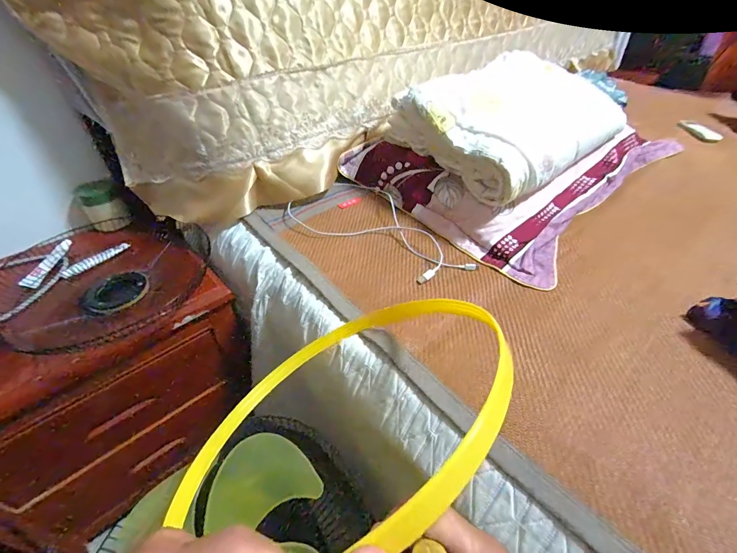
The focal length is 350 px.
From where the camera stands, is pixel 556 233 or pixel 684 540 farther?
pixel 556 233

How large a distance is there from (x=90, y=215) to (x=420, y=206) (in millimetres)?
688

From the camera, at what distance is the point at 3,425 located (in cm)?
50.1

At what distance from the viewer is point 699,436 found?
361 millimetres

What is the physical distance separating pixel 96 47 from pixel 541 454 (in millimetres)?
846

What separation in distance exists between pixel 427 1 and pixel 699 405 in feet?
2.90

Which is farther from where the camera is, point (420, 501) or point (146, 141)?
point (146, 141)

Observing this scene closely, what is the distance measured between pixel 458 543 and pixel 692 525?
11.39 inches

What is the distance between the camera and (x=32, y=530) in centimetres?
59.0

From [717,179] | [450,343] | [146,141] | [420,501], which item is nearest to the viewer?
[420,501]

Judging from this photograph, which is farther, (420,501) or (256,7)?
(256,7)

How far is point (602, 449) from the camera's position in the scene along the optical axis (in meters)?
0.36

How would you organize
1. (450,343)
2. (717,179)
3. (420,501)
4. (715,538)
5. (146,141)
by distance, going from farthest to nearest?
(717,179)
(146,141)
(450,343)
(715,538)
(420,501)

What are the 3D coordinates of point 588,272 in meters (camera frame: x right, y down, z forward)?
(0.363, -0.007, 0.573)

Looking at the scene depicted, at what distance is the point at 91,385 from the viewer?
55.9 cm

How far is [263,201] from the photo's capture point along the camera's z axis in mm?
682

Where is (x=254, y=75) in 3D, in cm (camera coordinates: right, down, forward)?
(-19.9, -35.1, 60.6)

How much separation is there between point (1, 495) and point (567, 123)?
3.995 feet

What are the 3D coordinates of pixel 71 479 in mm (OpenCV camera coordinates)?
(-530, 362, 619)

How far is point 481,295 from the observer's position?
544mm

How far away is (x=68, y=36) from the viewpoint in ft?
1.76

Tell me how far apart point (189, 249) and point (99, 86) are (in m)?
0.31

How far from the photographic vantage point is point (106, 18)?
20.64 inches
